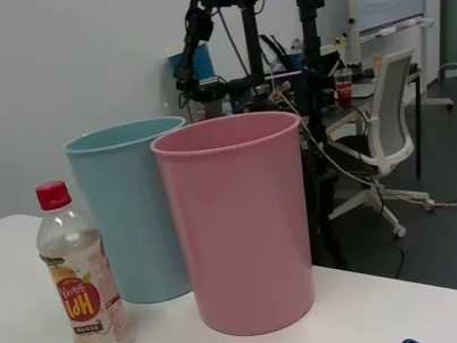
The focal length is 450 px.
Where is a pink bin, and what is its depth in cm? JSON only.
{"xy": [238, 209], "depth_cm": 44.6}
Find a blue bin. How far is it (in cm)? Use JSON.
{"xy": [121, 180], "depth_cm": 53.8}
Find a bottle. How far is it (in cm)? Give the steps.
Position in the image: (76, 259)
Opposite edges: (52, 280), (108, 261)
Size in the image = √((108 - 52)² + (280 - 261)²) = 59 px
Actual size ≈ 6.0 cm
Depth = focal length · actual size / size in the image = 450 · 6.0 / 59 = 45.8 cm
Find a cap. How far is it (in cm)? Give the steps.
Position in the image: (50, 196)
Opposite edges: (38, 201), (66, 190)
Size in the image = √((66 - 38)² + (201 - 190)²) = 30 px
Actual size ≈ 3.0 cm
Depth = focal length · actual size / size in the image = 450 · 3.0 / 30 = 45.0 cm
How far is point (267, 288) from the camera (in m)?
0.49
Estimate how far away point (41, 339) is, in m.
0.58
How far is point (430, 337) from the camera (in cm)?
45.9
